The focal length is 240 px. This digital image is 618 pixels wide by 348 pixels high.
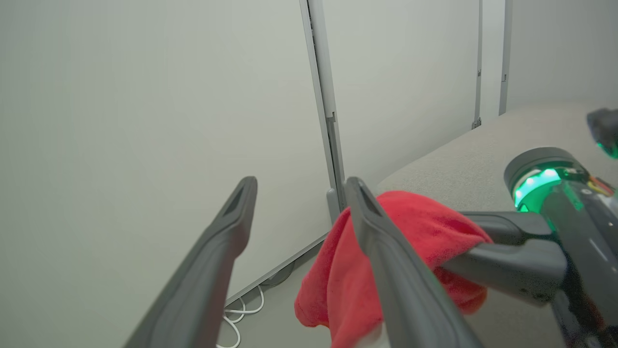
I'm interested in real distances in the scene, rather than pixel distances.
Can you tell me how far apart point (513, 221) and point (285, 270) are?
0.824 m

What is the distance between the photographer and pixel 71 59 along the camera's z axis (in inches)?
15.72

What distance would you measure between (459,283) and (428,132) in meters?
1.165

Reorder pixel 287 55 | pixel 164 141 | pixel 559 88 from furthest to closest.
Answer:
pixel 559 88, pixel 287 55, pixel 164 141

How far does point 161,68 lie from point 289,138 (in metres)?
0.355

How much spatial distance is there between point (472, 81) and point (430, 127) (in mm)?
445

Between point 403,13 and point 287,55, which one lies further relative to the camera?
point 403,13

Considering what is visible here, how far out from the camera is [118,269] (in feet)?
1.660

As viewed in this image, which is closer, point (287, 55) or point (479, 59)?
point (287, 55)

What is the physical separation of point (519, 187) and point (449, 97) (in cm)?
123.9

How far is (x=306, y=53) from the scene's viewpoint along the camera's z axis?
26.62 inches

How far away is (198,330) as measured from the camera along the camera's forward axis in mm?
53

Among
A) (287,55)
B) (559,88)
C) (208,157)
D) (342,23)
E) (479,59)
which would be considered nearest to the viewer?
(208,157)

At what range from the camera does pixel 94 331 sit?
497mm

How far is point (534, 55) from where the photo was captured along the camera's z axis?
3.413ft

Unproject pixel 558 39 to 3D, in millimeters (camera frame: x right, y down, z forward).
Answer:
(1067, -548, 943)

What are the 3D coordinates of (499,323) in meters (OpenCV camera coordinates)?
(0.302, 0.248, 0.358)

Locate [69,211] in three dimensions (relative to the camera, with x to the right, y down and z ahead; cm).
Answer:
(-46.9, 8.6, 43.9)

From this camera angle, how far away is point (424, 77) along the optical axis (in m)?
1.015

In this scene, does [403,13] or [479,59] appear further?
[479,59]

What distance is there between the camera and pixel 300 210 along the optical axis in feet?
2.559

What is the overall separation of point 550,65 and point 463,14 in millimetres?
449

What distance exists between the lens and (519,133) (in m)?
0.638
